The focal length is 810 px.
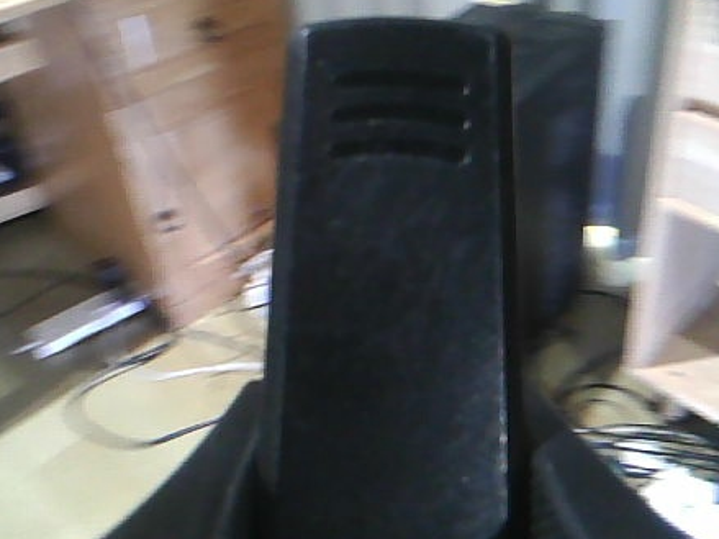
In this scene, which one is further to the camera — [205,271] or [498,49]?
[205,271]

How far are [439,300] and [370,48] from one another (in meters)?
0.04

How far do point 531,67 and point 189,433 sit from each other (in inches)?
33.42

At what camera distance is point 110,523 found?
1313 mm

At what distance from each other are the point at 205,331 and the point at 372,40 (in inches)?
62.16

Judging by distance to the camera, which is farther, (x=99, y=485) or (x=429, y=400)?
(x=99, y=485)

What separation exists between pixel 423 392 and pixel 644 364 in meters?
1.32

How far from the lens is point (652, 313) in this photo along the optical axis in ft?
4.14

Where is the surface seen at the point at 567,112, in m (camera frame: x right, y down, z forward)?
(0.325, -0.246, 1.245)

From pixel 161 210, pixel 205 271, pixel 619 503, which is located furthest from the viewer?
pixel 205 271

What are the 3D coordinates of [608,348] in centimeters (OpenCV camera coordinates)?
(45.5, 14.4, 147.4)

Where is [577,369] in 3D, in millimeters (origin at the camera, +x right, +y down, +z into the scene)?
(391, 179, 1450)

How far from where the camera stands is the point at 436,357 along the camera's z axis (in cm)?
10.0

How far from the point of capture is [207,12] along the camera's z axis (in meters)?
1.40

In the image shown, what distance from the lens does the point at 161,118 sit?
143.1cm

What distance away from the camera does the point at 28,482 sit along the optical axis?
1.39 metres

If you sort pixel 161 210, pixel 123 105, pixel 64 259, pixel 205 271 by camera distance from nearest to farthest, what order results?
1. pixel 123 105
2. pixel 161 210
3. pixel 205 271
4. pixel 64 259

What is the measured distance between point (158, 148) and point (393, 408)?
4.674 ft

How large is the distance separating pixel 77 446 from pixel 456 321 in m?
1.47

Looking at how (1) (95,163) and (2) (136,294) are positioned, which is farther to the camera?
(2) (136,294)

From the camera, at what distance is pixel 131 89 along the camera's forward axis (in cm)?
136.5

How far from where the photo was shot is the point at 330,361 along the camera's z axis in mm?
100

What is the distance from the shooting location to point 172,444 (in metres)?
1.43
